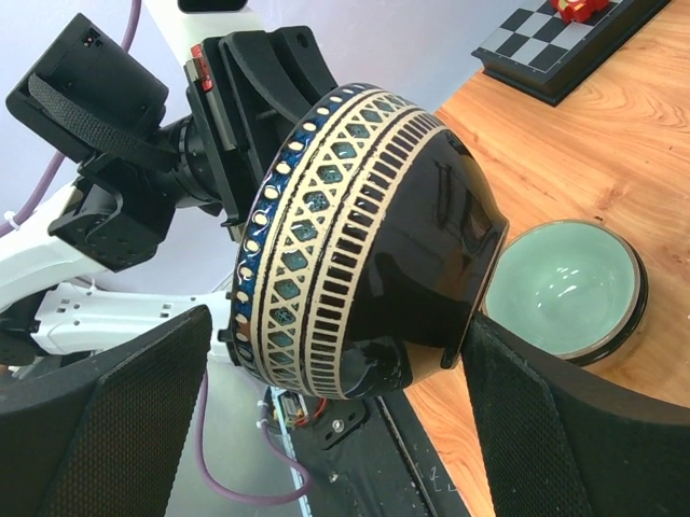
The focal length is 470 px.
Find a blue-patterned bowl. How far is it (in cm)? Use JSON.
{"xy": [374, 236], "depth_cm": 11.5}
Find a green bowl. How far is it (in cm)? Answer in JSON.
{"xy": [567, 291], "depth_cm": 38.9}
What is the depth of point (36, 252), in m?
0.352
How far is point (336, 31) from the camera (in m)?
0.641
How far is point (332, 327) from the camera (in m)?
0.116
